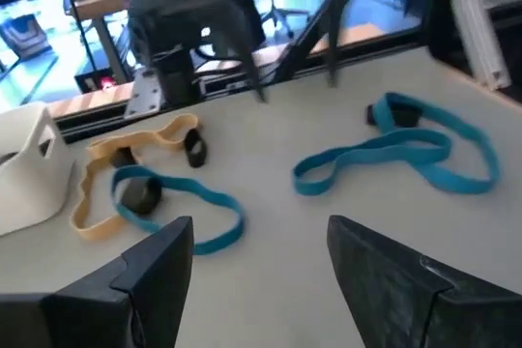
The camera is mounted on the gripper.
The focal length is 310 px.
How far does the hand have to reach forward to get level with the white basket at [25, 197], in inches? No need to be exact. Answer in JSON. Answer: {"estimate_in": 7}
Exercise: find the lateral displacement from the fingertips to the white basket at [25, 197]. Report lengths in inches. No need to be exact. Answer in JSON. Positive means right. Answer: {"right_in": -8}
